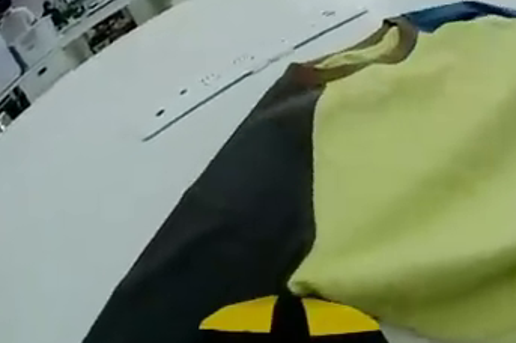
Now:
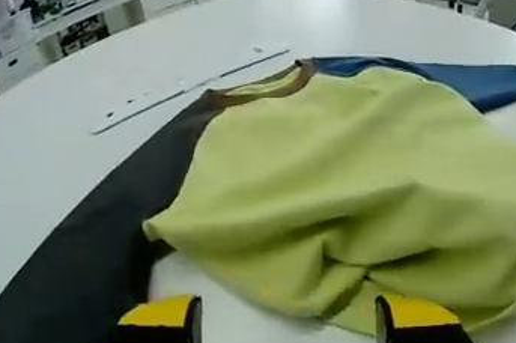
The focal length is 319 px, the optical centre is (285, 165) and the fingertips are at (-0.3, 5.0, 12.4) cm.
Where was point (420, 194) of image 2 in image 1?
out of view
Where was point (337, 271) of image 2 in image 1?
out of view
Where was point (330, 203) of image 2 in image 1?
out of view
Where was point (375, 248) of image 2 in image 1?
out of view
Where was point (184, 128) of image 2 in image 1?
[275, 117]
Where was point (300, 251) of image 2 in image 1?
out of view
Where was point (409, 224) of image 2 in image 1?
out of view
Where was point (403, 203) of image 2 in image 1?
out of view
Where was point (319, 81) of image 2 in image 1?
[429, 40]
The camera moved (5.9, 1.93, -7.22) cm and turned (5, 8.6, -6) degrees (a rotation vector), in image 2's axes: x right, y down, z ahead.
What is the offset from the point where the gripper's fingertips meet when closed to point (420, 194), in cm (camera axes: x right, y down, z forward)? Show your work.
Same point in image 1: out of view, so can't triangulate
Depth ~ 13.9 cm
Right of the camera ~ 6.3 cm
Down from the camera ~ 1.4 cm
From the fingertips = (right, down, depth) - fingertips = (6.3, 1.4, 13.9) - (-0.3, 5.0, 12.4) = (6.6, -3.6, 1.5) cm
Would the fingertips close on that exact spot? no
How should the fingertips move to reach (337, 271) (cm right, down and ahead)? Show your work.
Same point in image 1: out of view, so can't triangulate
Depth ~ 15.8 cm
Right of the camera ~ 2.7 cm
Down from the camera ~ 5.5 cm
From the fingertips = (right, down, depth) - fingertips = (2.7, 5.5, 15.8) - (-0.3, 5.0, 12.4) = (3.0, 0.5, 3.4) cm
Would the fingertips close on that exact spot? no
